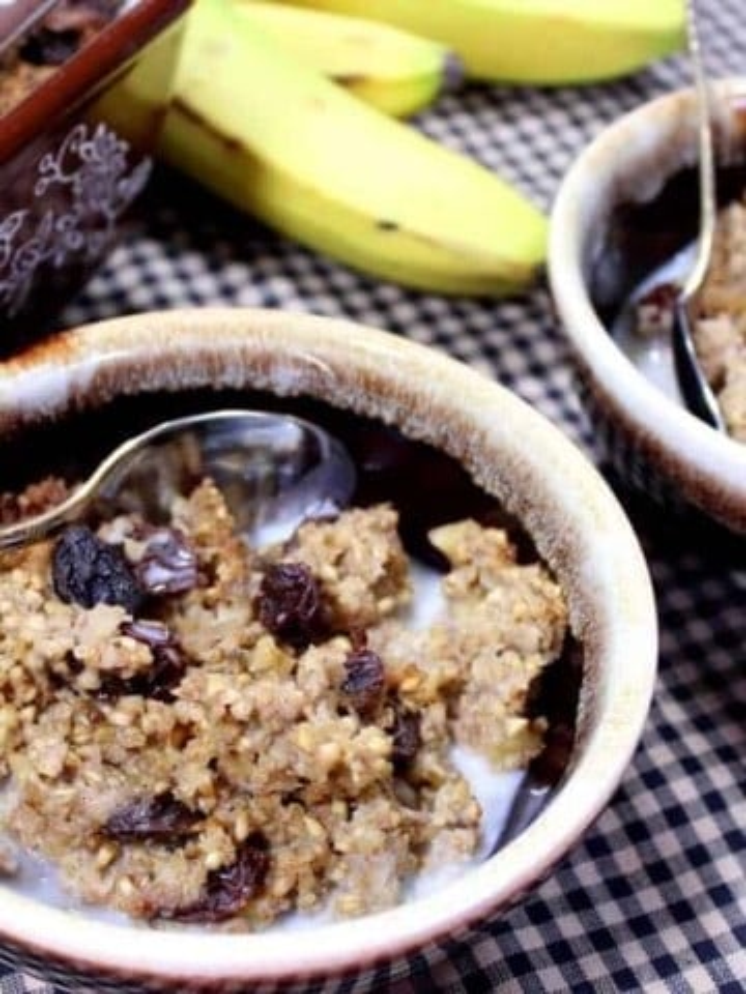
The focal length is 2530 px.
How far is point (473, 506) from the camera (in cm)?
40.6
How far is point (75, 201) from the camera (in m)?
0.445
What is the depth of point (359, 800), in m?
0.360
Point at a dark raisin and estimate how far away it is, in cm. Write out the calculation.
Position in the image: (228, 885)
Endpoints: (177, 920), (268, 850)
Span in pixels = sqrt((268 - 177)**2 + (920 - 850)**2) = 115 px
Real span ~ 1.6 cm
Depth = focal length * real span / span in pixels = 2530 * 1.6 / 115 = 35.2 cm
